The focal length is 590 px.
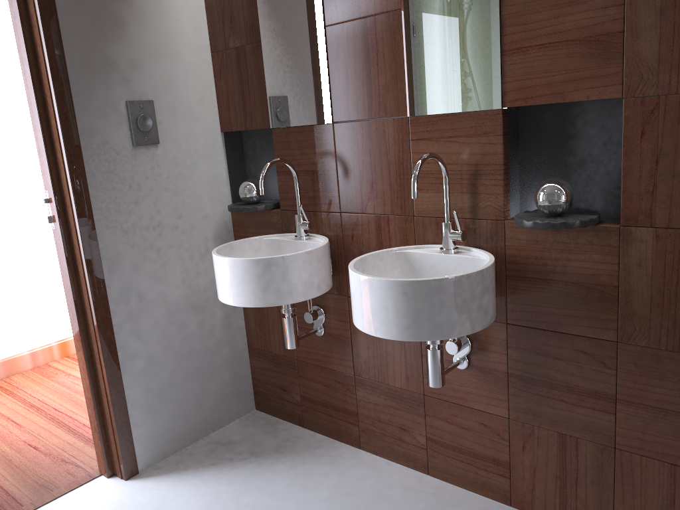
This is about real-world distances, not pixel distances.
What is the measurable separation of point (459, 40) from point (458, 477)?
1.43 meters

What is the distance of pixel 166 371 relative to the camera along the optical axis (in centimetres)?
236

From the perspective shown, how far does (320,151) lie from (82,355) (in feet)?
3.81

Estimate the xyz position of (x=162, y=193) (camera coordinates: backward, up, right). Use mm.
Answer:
(-2283, 238, -689)

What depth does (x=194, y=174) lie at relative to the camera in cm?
239

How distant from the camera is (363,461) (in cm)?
226

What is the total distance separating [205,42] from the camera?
2.37 meters

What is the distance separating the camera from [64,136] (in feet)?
6.50

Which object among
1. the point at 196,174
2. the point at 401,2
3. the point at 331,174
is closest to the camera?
the point at 401,2

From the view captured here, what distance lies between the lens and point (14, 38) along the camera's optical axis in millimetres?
3286

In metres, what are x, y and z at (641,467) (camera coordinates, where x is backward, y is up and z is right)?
(-1.62, -0.58, 0.83)

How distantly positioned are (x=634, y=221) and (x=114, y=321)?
1.75 metres

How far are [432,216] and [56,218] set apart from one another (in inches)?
51.4

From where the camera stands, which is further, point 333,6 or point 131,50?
point 131,50

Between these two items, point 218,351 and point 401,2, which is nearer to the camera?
point 401,2

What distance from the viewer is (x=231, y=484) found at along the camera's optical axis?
218 cm

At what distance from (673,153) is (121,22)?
182 cm

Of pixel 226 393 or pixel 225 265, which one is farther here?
pixel 226 393

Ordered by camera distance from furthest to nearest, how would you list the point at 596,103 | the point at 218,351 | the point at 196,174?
the point at 218,351 → the point at 196,174 → the point at 596,103

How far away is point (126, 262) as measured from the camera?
7.19ft

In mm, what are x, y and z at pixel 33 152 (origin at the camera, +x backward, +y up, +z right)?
(-3413, 595, -1776)

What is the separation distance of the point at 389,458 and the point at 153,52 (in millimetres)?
1773

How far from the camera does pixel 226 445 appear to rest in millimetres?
2460
